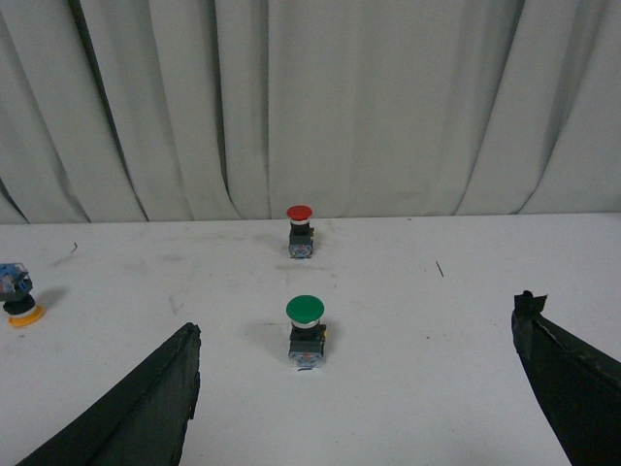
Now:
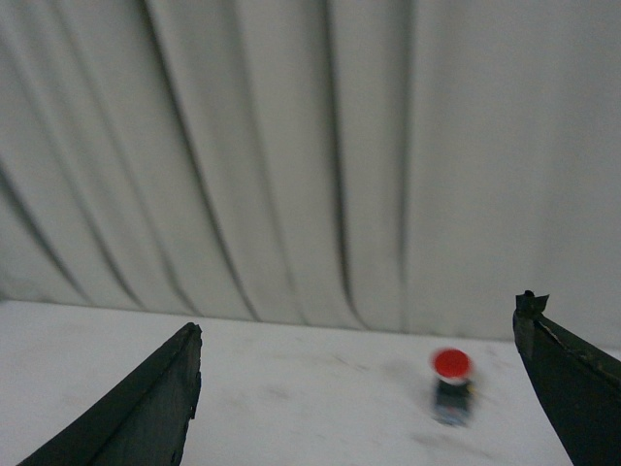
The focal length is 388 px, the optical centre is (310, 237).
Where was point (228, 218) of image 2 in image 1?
[124, 121]
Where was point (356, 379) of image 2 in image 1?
[234, 244]
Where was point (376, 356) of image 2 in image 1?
[249, 232]
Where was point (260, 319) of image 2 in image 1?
[151, 219]
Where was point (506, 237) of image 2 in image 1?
[332, 133]
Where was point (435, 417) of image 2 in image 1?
[290, 256]
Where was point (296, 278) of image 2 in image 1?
[183, 174]
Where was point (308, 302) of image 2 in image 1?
[193, 197]
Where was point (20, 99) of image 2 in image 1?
out of view
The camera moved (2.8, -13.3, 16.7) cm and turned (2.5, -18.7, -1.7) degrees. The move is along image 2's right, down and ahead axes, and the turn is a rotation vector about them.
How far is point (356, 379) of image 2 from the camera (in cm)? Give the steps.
Match in image 1: (234, 244)
Lens distortion: small
Without the rotation = (234, 244) rotated by (-2.5, 18.7, 1.7) degrees = (361, 261)
Shift in y = 261 - 379 = -118 px
Pixels from centre = 261 - 237 = 24 px
Depth = (focal length × move down - pixels from centre × move ahead) / shift = (388 × (-13.3) - 24 × 16.7) / (-118) = (-5160.4 - 400.8) / (-118) = -5561.2 / (-118) = 47.1 cm
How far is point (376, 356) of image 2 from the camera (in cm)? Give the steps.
Match in image 1: (249, 232)
Lens distortion: small
Without the rotation = (249, 232) rotated by (-2.5, 18.7, 1.7) degrees = (377, 249)
Shift in y = 249 - 356 = -107 px
Pixels from centre = 249 - 237 = 12 px
Depth = (focal length × move down - pixels from centre × move ahead) / shift = (388 × (-13.3) - 12 × 16.7) / (-107) = (-5160.4 - 200.4) / (-107) = -5360.8 / (-107) = 50.1 cm
